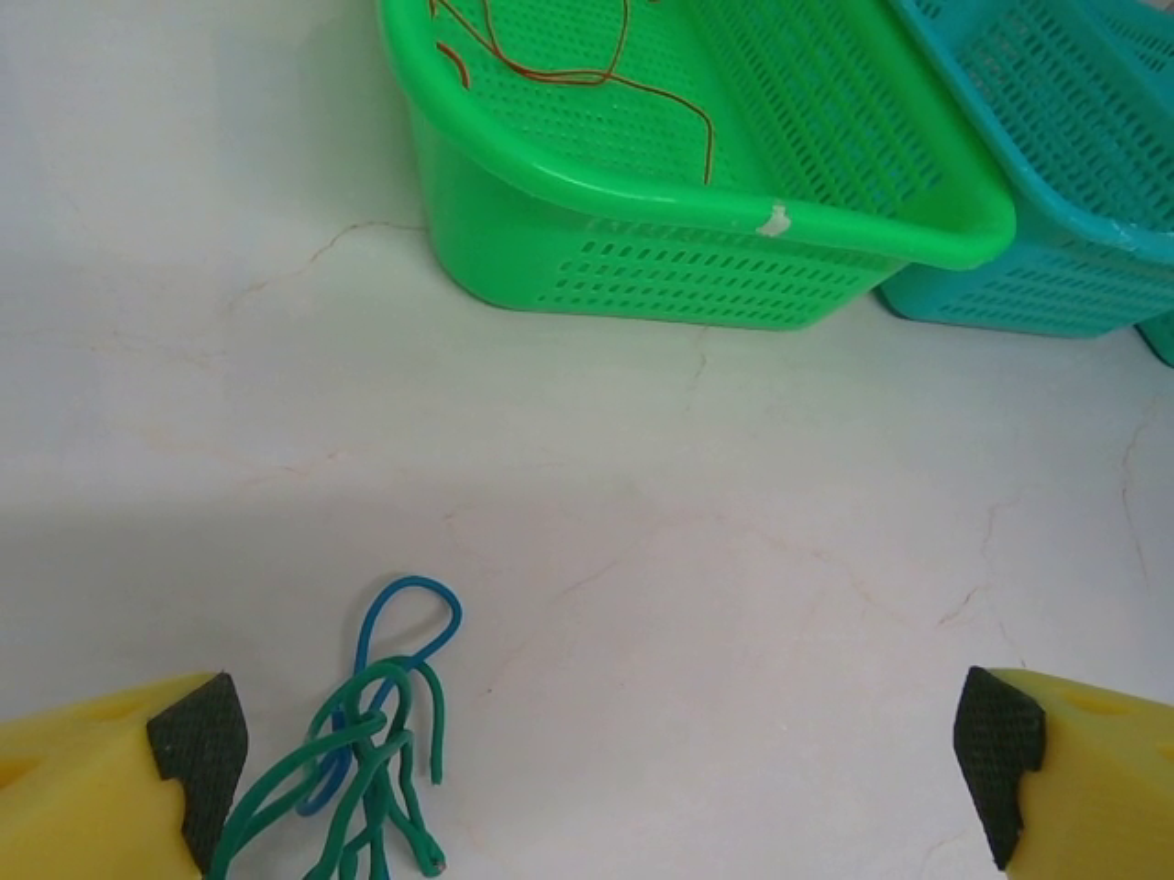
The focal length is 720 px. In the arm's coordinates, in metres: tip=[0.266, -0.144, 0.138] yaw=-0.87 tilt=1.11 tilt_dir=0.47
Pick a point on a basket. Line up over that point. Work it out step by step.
Basket: at (569, 200)
Going straight down, the gripper lands at: (410, 824)
Error right in the image ≈ 0.006 m
Error up in the image ≈ 0.145 m
Image right, in the arm's axes = (cos(yaw), sin(yaw)) = (cos(-0.87), sin(-0.87)) = (0.645, -0.764)
Image up, in the arm's axes = (-sin(yaw), cos(yaw)) = (0.764, 0.645)
Move = error right × image right + error up × image up = 0.006 × (0.645, -0.764) + 0.145 × (0.764, 0.645) = (0.115, 0.089) m
Goal = tip + move = (0.266, -0.144) + (0.115, 0.089) = (0.381, -0.055) m
Length of the move = √(0.115² + 0.089²) = 0.145 m
Lined up to begin with (within 0.02 m)? 0.145 ≥ 0.02, so no
